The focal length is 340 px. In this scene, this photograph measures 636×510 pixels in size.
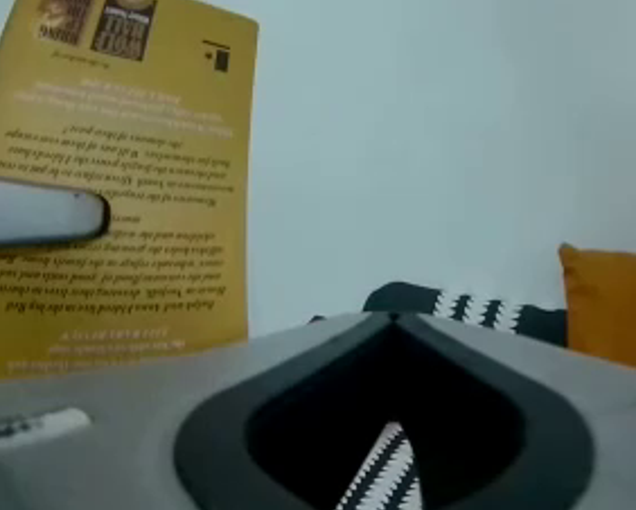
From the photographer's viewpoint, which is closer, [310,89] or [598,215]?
[598,215]

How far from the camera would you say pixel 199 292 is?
227 mm

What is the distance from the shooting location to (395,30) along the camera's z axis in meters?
0.612

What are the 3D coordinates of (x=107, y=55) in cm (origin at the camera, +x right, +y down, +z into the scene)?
(-13.4, -10.9, 17.5)

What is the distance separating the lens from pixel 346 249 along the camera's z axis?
35.09 inches

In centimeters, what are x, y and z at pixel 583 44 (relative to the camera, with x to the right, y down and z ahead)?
(45.1, -33.9, 39.4)

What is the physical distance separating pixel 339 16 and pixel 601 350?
2.814 feet

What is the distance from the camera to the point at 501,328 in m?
0.629

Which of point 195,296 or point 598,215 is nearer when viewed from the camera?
point 195,296

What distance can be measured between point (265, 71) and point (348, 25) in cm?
31.1

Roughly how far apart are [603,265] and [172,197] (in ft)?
1.863

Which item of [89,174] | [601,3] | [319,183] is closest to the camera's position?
[89,174]

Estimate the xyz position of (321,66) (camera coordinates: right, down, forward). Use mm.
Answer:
(-6, -459, 766)

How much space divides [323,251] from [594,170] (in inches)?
26.65

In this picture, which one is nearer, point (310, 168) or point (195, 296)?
point (195, 296)

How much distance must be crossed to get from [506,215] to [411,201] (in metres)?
0.209

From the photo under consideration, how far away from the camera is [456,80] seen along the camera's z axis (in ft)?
1.864

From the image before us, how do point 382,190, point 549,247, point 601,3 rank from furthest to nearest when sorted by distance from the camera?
point 382,190, point 549,247, point 601,3

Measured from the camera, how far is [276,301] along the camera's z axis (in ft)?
3.789

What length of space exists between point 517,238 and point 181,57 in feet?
2.078

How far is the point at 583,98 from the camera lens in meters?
0.431

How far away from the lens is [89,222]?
17.6cm

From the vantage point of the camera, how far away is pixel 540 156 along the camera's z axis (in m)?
0.519
